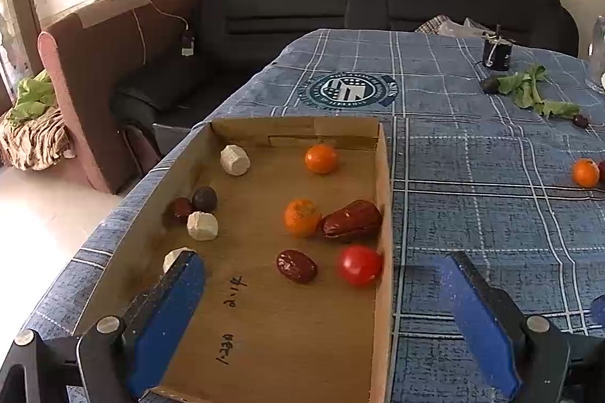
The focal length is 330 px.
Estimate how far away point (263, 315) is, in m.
0.217
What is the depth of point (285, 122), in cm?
37.4
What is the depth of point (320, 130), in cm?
37.3
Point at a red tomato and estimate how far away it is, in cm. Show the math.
Location: (359, 264)
Edge pixels: (350, 284), (368, 247)
Apparent size = sqrt((368 - 350)^2 + (284 - 247)^2) = 41 px
True size ≈ 2.9 cm
Depth = focal length * true size / apparent size = 330 * 2.9 / 41 = 23.3 cm
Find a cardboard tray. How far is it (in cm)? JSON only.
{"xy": [305, 364], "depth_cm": 18.6}
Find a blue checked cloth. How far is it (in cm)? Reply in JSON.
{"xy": [482, 171], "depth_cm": 33.7}
